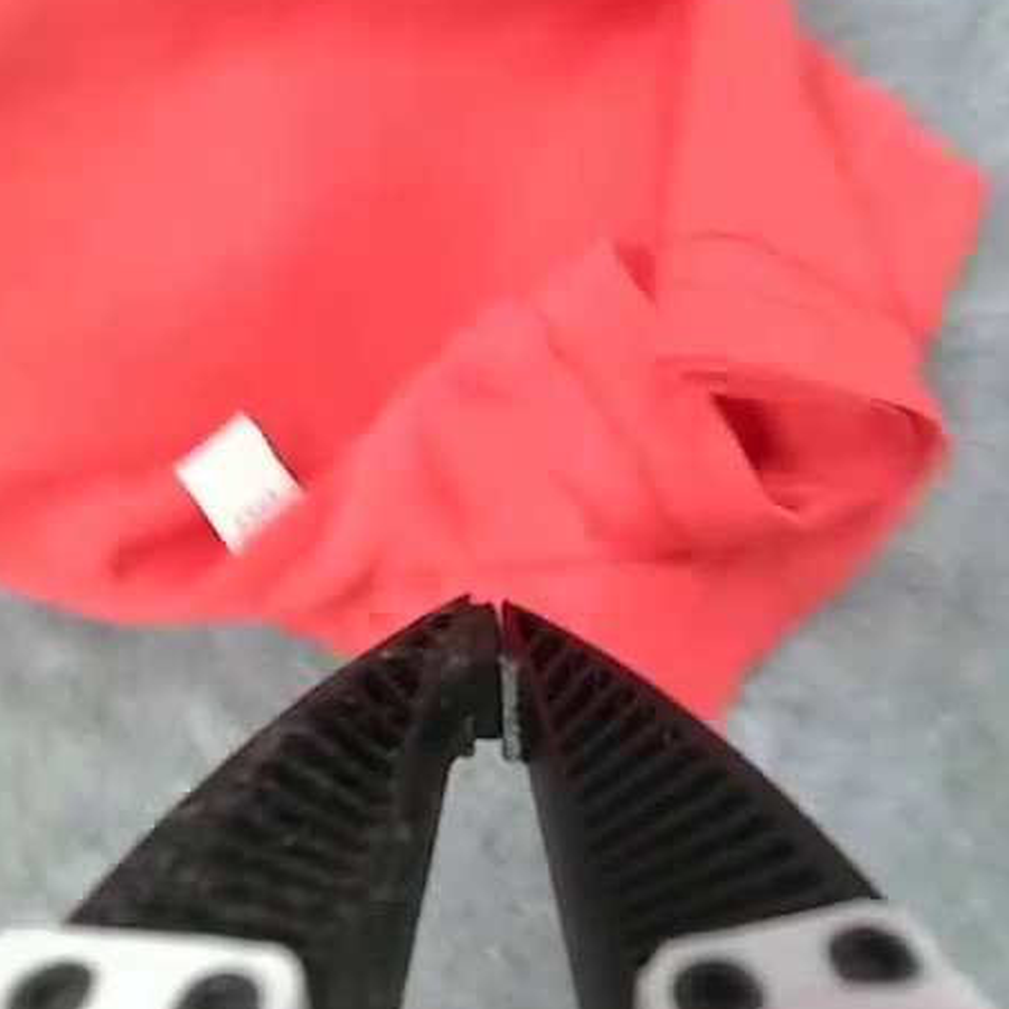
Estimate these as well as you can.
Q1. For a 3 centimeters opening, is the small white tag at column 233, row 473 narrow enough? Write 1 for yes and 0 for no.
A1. 1

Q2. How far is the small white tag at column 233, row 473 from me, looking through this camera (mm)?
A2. Close to 182 millimeters.

